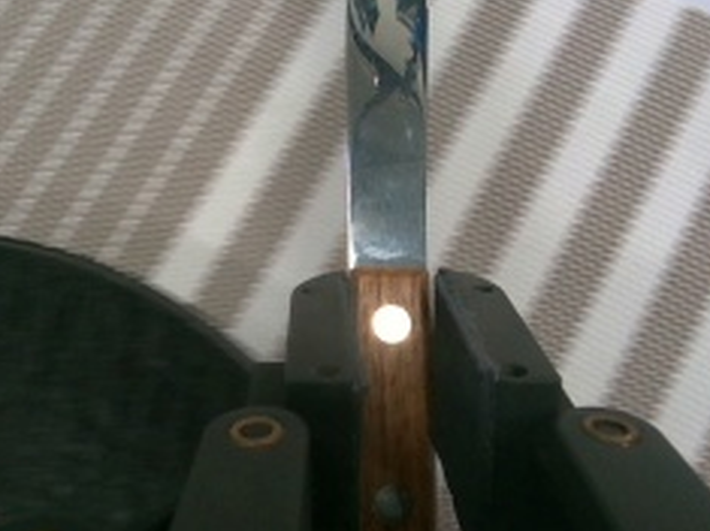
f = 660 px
> Camera distance of the surface at [687, 70], in centimeters?
approximately 16.1cm
> Camera distance of the surface at [466, 43], in centimeters?
approximately 16.4cm
> Camera distance of the surface at [19, 245], in centimeters?
approximately 12.8cm
> Camera distance of the surface at [448, 92], in centimeters?
approximately 16.1cm
> Camera distance of the surface at [110, 429], in centimeters?
approximately 12.8cm
> Camera distance of the surface at [454, 164], in centimeters?
approximately 15.6cm
